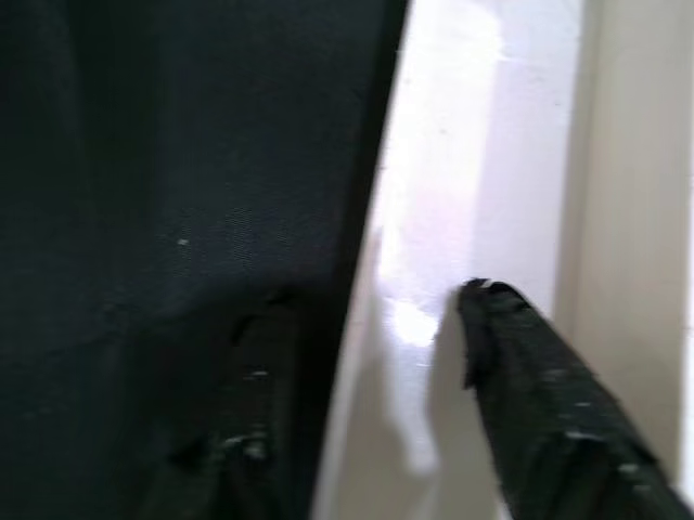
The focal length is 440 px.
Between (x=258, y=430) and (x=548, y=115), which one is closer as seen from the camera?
(x=258, y=430)

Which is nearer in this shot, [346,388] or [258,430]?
[258,430]

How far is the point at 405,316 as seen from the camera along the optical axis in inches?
4.23

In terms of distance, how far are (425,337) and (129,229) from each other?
0.246 ft

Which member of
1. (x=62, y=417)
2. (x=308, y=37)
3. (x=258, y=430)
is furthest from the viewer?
(x=308, y=37)

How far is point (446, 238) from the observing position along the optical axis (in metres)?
0.114

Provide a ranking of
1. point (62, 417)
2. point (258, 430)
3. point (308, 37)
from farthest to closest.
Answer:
point (308, 37) → point (62, 417) → point (258, 430)

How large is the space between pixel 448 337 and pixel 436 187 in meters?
0.039

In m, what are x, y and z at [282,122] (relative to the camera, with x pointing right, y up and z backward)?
(-0.017, 0.035, -0.115)

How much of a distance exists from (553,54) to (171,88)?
111mm

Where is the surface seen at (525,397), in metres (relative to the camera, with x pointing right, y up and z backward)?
(0.031, -0.025, -0.077)

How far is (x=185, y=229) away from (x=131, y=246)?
1.3cm

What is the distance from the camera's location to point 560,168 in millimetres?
126

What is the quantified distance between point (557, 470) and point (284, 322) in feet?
0.178

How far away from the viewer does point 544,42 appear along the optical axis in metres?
0.133

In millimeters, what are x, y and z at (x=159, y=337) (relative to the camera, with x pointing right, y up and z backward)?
(-43, -18, -101)

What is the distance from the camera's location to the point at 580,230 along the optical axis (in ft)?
0.405

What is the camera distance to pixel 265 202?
11.0cm

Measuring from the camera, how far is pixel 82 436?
9.3 cm

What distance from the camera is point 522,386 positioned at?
0.253 ft

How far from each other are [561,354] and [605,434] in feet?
0.056

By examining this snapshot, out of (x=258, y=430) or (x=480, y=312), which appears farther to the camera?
(x=480, y=312)

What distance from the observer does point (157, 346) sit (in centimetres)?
10.0
